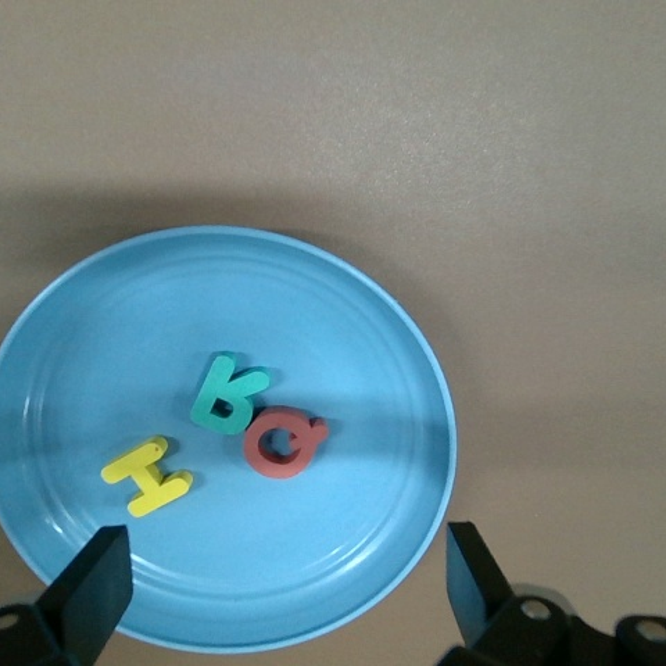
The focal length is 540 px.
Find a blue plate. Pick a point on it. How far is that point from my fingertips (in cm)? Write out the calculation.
Where the fingertips would meet: at (289, 530), depth ≈ 16.4 cm
Blue plate: at (255, 562), depth ≈ 25.9 cm
Forward = object depth − fingertip depth = 25.9 − 16.4 = 9.5 cm
Right of the fingertips ≈ -2.2 cm
Down from the fingertips ≈ 5.0 cm
Total distance = √(forward² + right² + down²) = √(9.5² + (-2.2)² + 5.0²) = 11.0 cm
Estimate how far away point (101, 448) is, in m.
0.241
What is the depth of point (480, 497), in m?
0.261
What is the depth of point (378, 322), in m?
0.223
